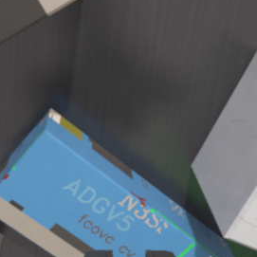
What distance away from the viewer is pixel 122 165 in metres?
0.200

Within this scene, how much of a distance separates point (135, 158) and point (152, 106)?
0.99 inches

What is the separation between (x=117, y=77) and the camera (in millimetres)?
189

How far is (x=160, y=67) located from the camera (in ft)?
0.620

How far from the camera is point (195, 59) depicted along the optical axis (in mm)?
189

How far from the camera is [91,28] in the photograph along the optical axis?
0.594 ft

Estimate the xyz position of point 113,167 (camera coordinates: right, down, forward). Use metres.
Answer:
(-0.006, 0.016, 0.190)

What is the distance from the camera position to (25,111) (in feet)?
0.628

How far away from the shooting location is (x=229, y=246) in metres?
0.224

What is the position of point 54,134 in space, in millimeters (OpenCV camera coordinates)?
(-28, 2, 171)

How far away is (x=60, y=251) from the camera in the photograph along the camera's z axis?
18.8cm

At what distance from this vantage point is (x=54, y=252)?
0.616ft

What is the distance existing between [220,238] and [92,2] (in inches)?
4.84

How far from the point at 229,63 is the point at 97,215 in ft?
0.268

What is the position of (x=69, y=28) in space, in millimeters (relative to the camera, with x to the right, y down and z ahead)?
(-23, -40, 180)
